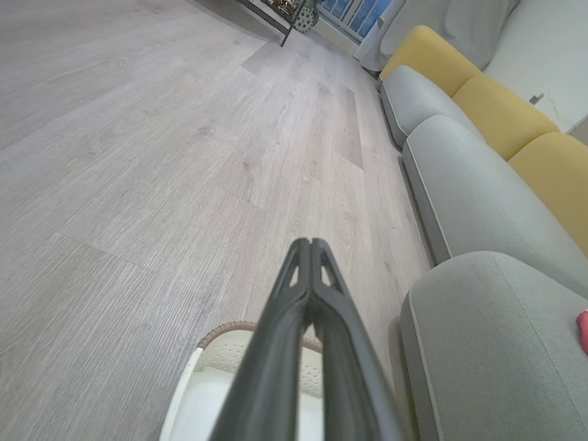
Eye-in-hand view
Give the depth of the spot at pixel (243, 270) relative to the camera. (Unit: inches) 27.1 in
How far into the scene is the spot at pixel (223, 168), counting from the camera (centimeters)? 88.8 cm
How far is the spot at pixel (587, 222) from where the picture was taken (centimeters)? 113.4 cm
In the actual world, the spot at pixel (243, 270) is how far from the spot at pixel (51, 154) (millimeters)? 469 mm
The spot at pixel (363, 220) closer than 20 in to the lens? nope
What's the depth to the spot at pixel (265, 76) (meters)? 1.530 m
